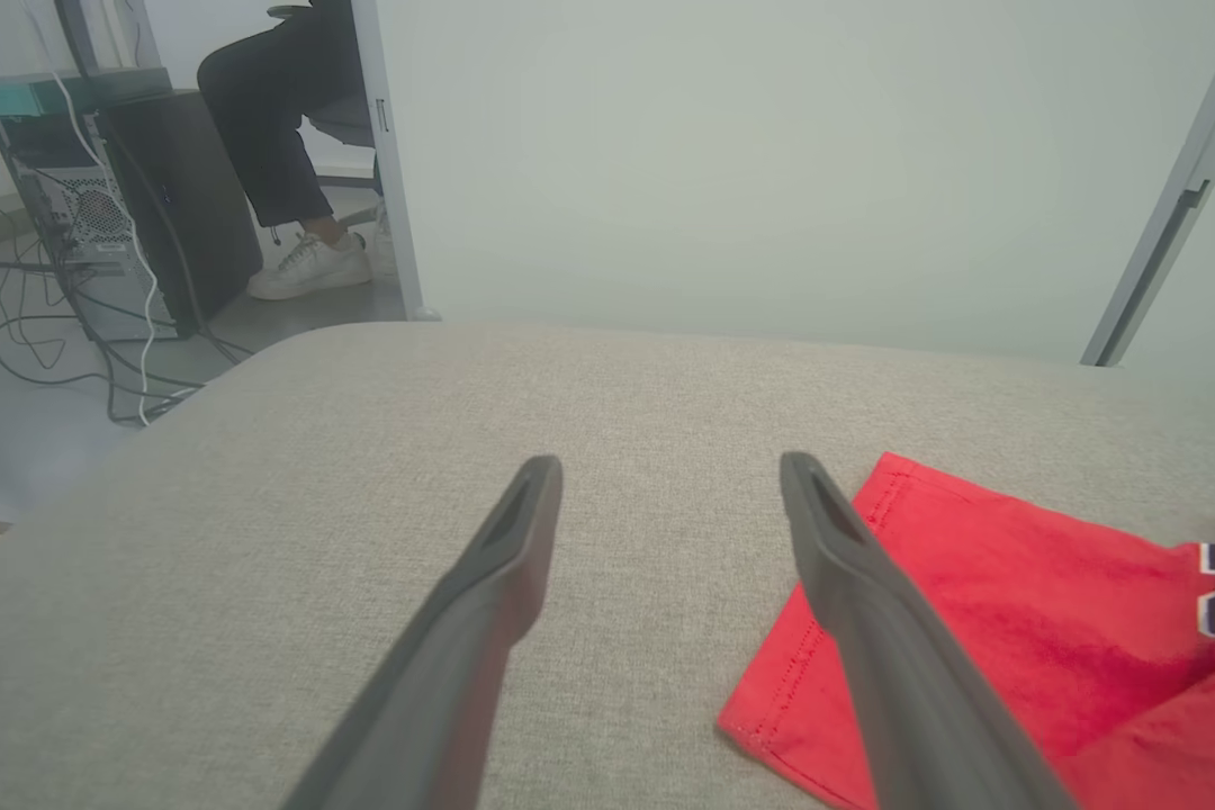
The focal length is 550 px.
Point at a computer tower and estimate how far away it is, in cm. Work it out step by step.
Location: (153, 136)
Opposite edges: (96, 111), (192, 333)
Size in the image = sqrt((192 - 96)^2 + (333 - 111)^2) = 242 px
Physical size: about 44.3 cm
Distance = focal length * physical size / size in the image = 550 * 44.3 / 242 = 100.7 cm
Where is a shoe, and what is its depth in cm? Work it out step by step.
Location: (317, 266)
Opposite edges: (300, 237), (311, 291)
Size in the image = sqrt((311 - 300)^2 + (291 - 237)^2) = 55 px
Physical size: about 14.3 cm
Distance = focal length * physical size / size in the image = 550 * 14.3 / 55 = 143.0 cm
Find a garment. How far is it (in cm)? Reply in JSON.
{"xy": [1172, 659], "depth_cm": 19.2}
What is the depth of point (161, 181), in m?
1.081
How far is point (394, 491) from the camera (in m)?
0.270
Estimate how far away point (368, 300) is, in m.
1.495
